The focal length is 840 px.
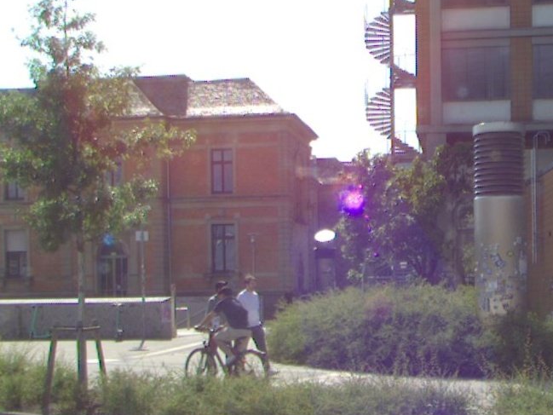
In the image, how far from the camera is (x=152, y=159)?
1226cm

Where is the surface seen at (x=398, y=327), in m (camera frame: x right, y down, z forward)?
(2.28, 2.14, 15.35)

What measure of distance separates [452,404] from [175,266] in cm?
3992

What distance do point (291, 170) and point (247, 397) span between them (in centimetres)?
3799

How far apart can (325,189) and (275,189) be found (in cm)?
2966

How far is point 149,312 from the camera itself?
2846 centimetres

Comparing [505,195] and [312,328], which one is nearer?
[505,195]

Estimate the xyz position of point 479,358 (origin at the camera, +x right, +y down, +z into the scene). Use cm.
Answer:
(344, 244, 1373)

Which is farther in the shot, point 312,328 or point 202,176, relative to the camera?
point 202,176

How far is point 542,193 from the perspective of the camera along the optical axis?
2721cm

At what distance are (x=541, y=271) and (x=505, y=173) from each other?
13.7 m

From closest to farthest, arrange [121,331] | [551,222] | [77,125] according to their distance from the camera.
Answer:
1. [77,125]
2. [551,222]
3. [121,331]

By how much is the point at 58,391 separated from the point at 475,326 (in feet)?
22.9

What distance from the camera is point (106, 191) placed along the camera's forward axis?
1215 centimetres

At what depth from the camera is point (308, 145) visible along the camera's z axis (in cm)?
5247

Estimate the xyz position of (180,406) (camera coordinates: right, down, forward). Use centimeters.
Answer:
(-115, 232, 1014)

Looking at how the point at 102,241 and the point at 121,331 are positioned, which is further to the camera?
the point at 121,331

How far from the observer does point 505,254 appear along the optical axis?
1436cm

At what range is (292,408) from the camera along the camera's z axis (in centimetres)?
924

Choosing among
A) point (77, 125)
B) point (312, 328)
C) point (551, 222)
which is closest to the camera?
point (77, 125)

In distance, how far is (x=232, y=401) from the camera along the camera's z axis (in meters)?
9.74

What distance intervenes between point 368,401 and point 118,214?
5282 millimetres

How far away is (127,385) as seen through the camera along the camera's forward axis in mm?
10931
